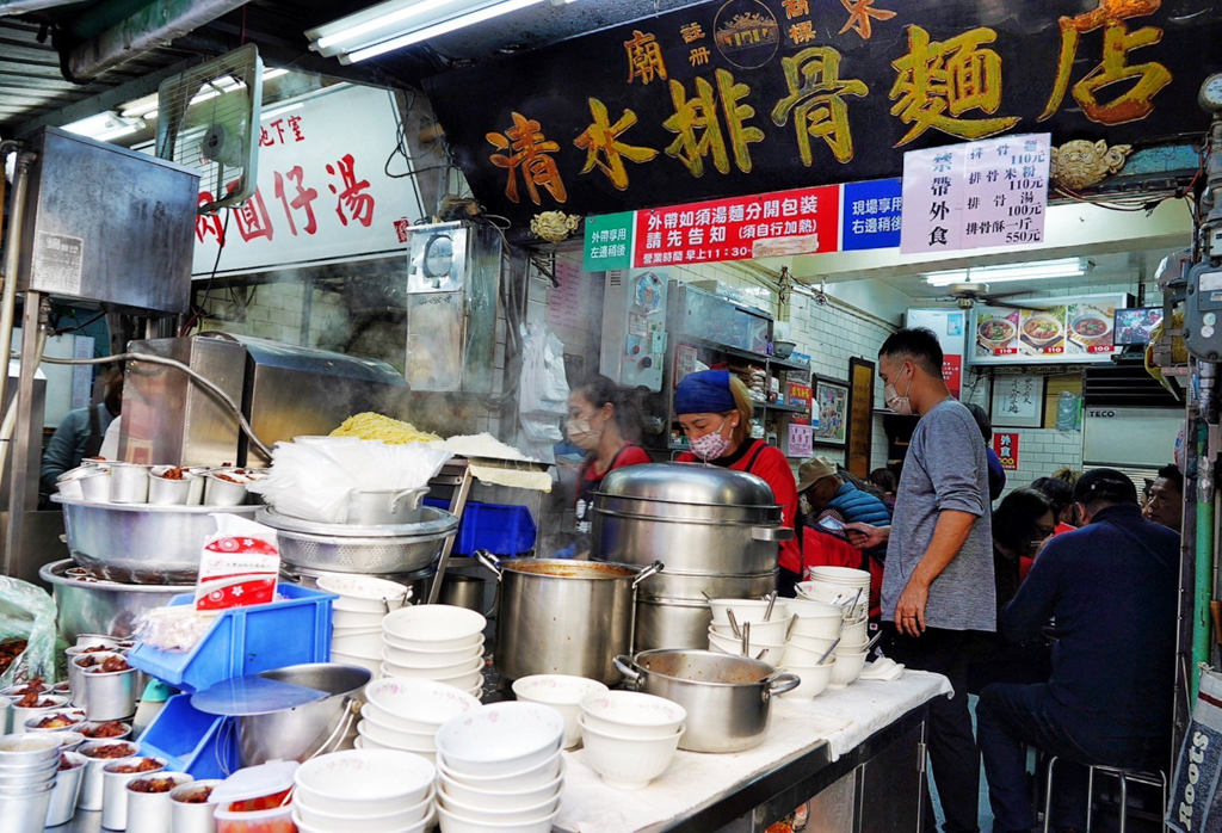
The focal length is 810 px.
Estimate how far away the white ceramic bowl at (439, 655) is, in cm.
173.2
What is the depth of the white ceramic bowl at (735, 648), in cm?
219.9
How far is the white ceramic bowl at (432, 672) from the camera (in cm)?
173.2
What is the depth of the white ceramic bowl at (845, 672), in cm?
250.0
